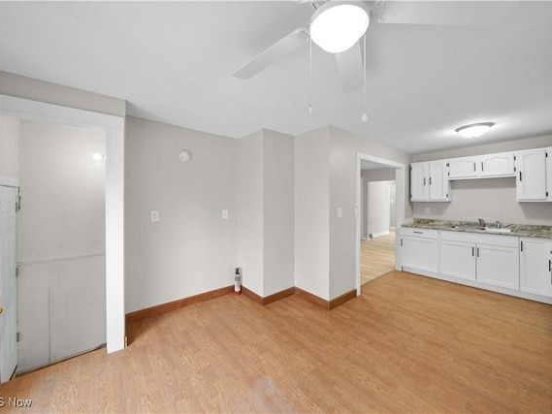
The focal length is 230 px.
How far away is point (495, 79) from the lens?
1677 mm

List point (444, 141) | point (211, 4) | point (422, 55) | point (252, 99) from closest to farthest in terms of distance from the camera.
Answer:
point (211, 4) → point (422, 55) → point (252, 99) → point (444, 141)

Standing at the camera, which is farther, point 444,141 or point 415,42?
point 444,141

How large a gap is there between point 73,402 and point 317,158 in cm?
307

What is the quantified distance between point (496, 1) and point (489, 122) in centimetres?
266

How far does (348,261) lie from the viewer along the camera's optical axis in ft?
10.1

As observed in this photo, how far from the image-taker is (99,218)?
2884 millimetres

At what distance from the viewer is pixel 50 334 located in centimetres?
268

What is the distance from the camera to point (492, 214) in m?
3.60

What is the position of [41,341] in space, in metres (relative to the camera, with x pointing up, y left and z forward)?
(-1.49, 2.58, 2.65)

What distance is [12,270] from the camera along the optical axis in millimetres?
2433

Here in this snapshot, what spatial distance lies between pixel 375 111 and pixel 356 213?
1395 mm

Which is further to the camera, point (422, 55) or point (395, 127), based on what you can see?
point (395, 127)

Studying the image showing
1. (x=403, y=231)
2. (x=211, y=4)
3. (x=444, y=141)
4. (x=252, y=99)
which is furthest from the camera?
(x=403, y=231)

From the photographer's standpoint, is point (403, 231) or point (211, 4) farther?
point (403, 231)

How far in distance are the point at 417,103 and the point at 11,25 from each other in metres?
2.98

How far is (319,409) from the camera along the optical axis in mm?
1466

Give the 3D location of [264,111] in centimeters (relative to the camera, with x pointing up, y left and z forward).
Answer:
(101, 11, 239)

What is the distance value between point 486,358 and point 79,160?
4.59 meters

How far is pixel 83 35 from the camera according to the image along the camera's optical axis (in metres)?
1.38

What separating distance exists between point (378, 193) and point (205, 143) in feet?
23.7

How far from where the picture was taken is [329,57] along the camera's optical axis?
147 cm

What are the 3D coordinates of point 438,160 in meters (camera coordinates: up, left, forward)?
(0.86, -3.00, 4.00)
